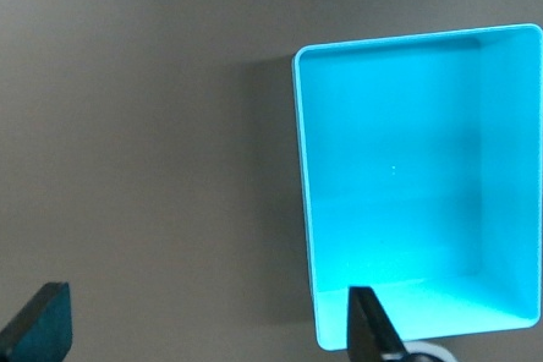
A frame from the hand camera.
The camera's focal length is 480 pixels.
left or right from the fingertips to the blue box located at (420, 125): Right
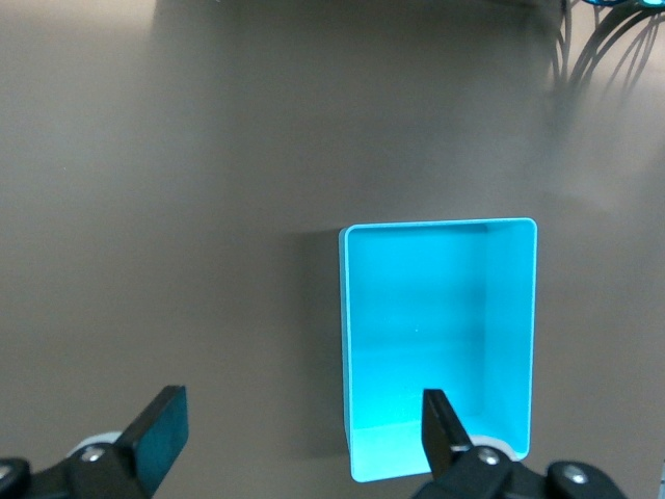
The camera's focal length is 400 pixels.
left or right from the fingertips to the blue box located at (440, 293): Right
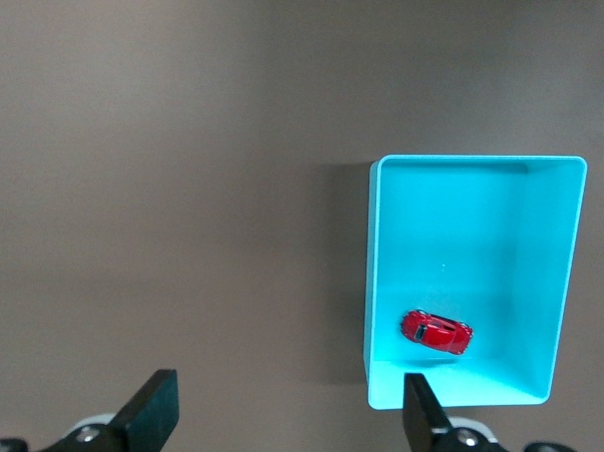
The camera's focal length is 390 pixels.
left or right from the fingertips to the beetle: Right
